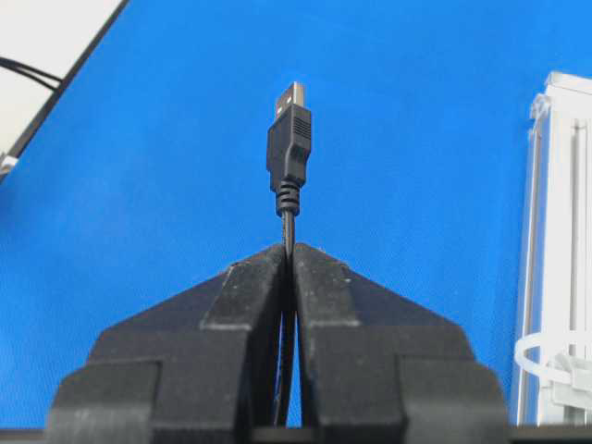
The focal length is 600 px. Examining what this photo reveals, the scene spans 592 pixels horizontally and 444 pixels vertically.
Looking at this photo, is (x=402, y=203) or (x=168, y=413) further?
(x=402, y=203)

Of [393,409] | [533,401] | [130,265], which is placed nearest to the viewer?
[393,409]

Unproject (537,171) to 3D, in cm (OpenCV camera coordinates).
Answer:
(12.6, -3.0, 30.7)

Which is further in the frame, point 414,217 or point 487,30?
point 487,30

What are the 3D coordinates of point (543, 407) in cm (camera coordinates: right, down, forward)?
(9.6, 6.8, 22.9)

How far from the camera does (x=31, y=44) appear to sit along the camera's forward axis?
0.35 meters

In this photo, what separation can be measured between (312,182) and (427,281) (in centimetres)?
7.7

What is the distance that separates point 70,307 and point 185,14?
196mm

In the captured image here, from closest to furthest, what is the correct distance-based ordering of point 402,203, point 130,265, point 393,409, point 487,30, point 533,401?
1. point 393,409
2. point 533,401
3. point 130,265
4. point 402,203
5. point 487,30

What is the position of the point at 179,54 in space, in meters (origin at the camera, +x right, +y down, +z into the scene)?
(-0.065, -0.102, 0.348)

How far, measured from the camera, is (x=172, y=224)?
0.29 m

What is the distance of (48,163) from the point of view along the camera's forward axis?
1.000 ft

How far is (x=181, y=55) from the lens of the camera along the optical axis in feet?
1.14

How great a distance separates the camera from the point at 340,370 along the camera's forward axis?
0.08 meters

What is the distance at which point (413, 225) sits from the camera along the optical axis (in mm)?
300

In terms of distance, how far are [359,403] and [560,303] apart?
20.9 centimetres

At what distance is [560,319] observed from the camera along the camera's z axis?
9.91 inches

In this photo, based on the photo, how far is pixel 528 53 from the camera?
366mm

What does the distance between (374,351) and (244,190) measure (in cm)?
22.3

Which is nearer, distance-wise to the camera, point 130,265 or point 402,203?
point 130,265

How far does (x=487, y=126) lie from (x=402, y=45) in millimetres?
73

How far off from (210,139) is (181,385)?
0.820ft

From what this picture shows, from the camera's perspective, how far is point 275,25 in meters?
0.36
